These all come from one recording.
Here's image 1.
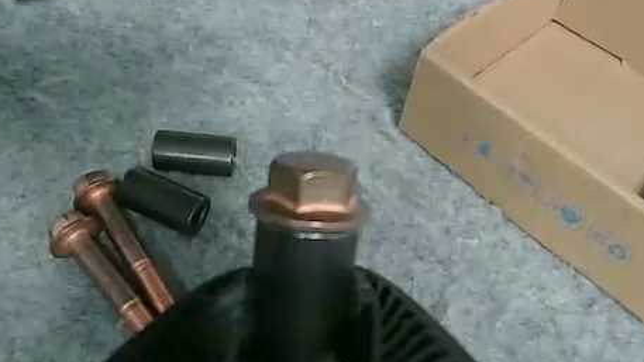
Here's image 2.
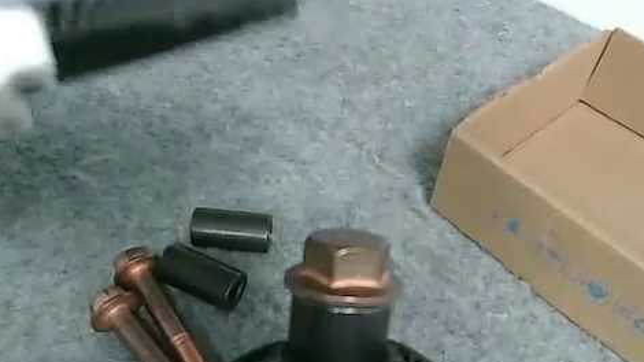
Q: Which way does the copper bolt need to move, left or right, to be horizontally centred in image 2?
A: right
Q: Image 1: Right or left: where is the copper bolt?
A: left
